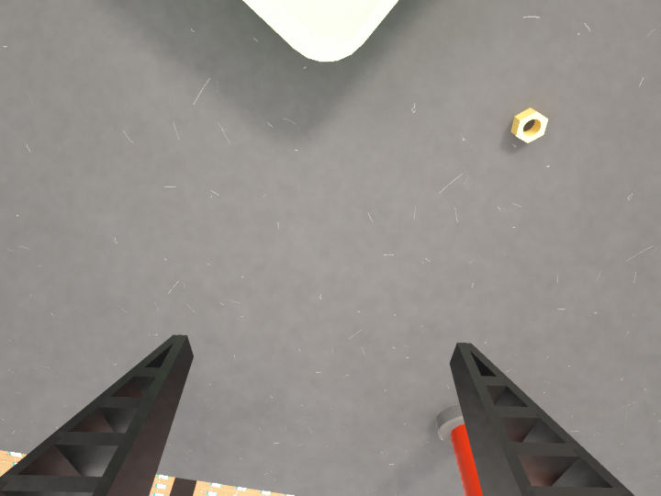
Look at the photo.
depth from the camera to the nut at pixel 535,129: 261 mm
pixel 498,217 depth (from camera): 312 mm
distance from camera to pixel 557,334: 404 mm
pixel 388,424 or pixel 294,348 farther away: pixel 388,424
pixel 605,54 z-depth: 236 mm
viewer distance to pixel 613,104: 255 mm
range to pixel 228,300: 378 mm
